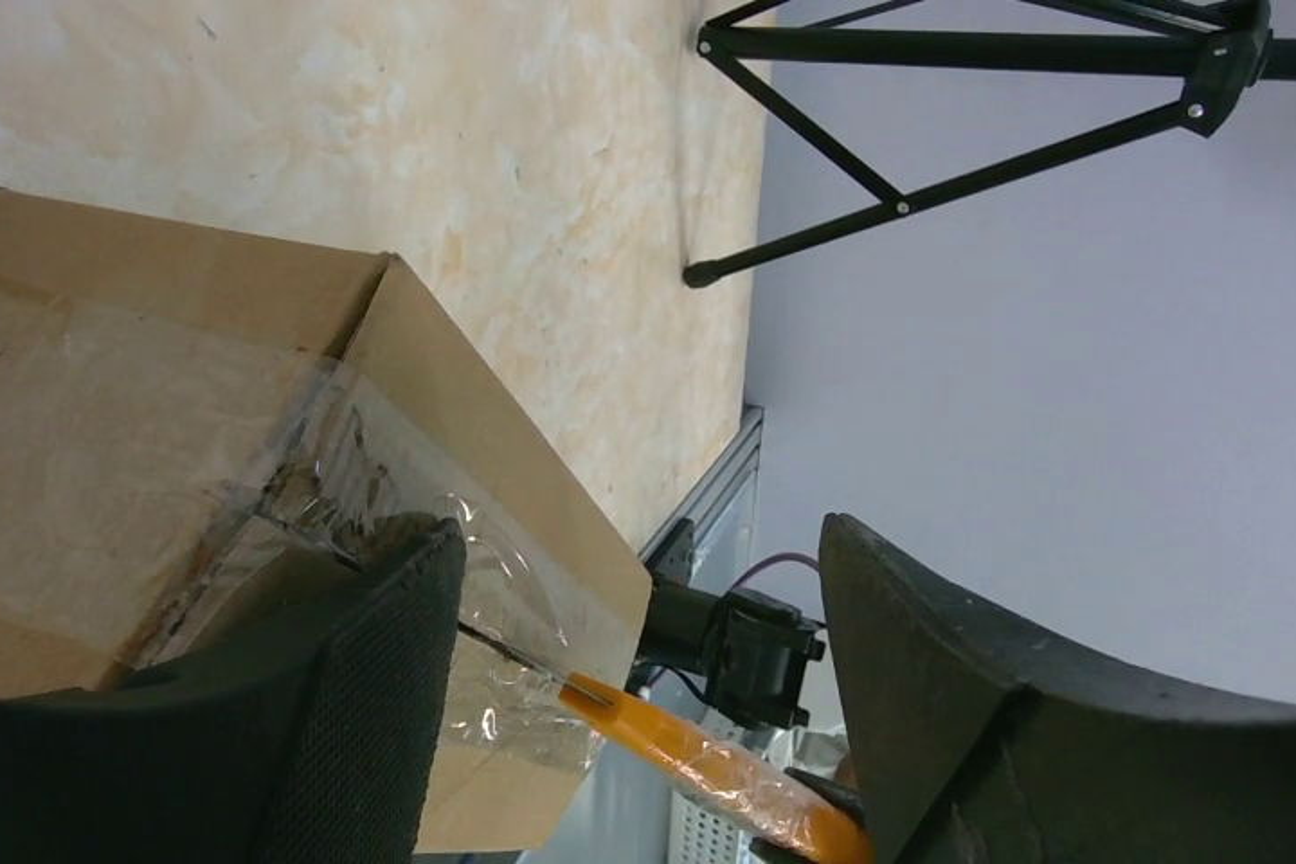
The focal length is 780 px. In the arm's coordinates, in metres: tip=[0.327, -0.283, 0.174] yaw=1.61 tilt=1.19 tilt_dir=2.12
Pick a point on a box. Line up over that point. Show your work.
Box: pixel (114, 351)
Going straight down, the gripper lands at: (493, 497)
Error right in the picture ≈ -0.042 m
Error up in the picture ≈ 0.038 m
Picture right, in the arm's axes = (cos(yaw), sin(yaw)) = (cos(1.61), sin(1.61)) = (-0.039, 0.999)
Picture up, in the arm's axes = (-sin(yaw), cos(yaw)) = (-0.999, -0.039)
Move = error right · picture right + error up · picture up = -0.042 · (-0.039, 0.999) + 0.038 · (-0.999, -0.039) = (-0.036, -0.043) m
New position = tip + move = (0.327, -0.283) + (-0.036, -0.043) = (0.291, -0.326) m
Length of the move = √((-0.036)² + (-0.043)²) = 0.056 m
Lined up before moving (within 0.02 m)? 0.056 ≥ 0.02, so no
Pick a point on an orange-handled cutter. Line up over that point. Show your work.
Orange-handled cutter: pixel (713, 769)
Going straight down, the gripper lands at: (493, 497)
Error right in the picture ≈ 0.017 m
Error up in the picture ≈ -0.073 m
Picture right, in the arm's axes = (cos(yaw), sin(yaw)) = (cos(1.61), sin(1.61)) = (-0.039, 0.999)
Picture up, in the arm's axes = (-sin(yaw), cos(yaw)) = (-0.999, -0.039)
Move = error right · picture right + error up · picture up = 0.017 · (-0.039, 0.999) + (-0.073) · (-0.999, -0.039) = (0.072, 0.020) m
New position = tip + move = (0.327, -0.283) + (0.072, 0.020) = (0.399, -0.263) m
Length of the move = √(0.072² + 0.020²) = 0.075 m
Lined up before moving (within 0.02 m)? 0.075 ≥ 0.02, so no
